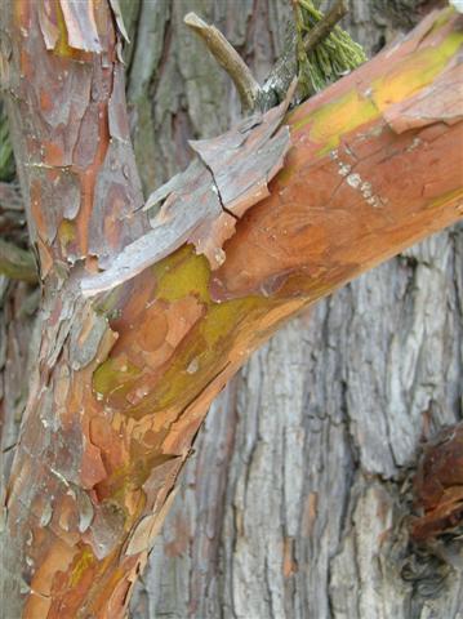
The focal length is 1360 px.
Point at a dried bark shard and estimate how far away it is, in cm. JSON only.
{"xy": [205, 197], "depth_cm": 65.1}
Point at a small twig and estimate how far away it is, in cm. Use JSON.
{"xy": [227, 59], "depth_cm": 67.0}
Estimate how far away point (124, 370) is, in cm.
68.0
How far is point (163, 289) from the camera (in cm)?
66.3
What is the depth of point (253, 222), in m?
0.635
